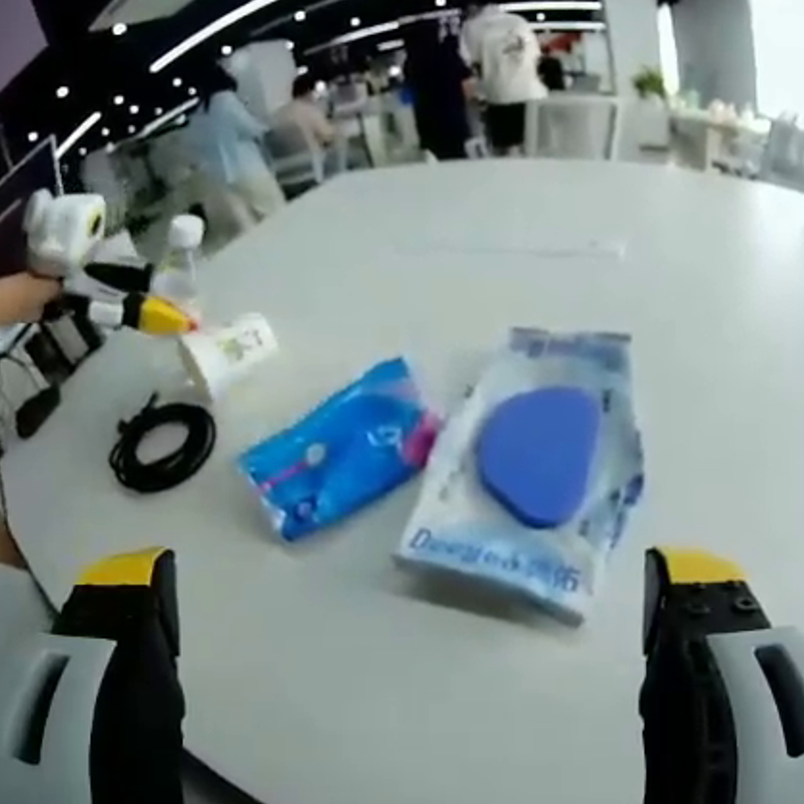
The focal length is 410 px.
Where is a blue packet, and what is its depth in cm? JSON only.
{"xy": [370, 433], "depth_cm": 25.9}
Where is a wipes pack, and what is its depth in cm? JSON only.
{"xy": [533, 479], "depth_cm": 22.0}
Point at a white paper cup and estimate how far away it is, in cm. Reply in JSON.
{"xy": [220, 356], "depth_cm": 32.4}
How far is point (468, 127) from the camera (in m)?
2.184
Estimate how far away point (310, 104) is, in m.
2.395
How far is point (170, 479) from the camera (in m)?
0.281
